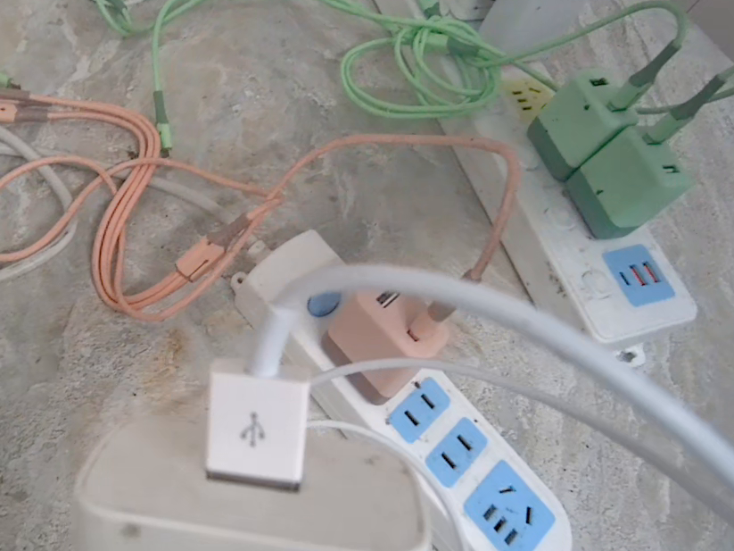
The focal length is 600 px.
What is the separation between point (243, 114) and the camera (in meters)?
0.369

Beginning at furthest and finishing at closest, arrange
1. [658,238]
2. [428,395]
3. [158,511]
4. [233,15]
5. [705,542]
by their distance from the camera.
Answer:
[658,238] → [233,15] → [705,542] → [428,395] → [158,511]

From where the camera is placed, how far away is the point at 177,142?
34.2 cm

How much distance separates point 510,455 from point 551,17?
10.13 inches

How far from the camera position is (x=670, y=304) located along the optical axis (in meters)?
0.378

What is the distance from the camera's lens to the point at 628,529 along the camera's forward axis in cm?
33.6

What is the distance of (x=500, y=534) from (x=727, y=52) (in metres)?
0.540

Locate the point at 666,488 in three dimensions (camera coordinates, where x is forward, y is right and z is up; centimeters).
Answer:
(35.7, 15.2, -10.7)

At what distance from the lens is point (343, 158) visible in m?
0.383

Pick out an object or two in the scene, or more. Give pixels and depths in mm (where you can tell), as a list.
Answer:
- pink plug (377, 337): 273 mm
- pink cables (118, 230)
- white cable (401, 280)

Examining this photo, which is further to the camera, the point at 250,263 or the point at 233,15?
the point at 233,15

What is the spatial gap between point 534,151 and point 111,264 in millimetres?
268

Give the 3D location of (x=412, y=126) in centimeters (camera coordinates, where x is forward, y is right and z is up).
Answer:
(41.8, 2.5, 9.1)

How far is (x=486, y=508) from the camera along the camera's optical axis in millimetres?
282

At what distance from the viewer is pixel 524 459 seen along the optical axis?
33.1 centimetres

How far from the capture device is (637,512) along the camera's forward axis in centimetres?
34.2

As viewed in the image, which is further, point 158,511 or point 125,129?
point 125,129

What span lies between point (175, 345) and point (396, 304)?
0.109 m
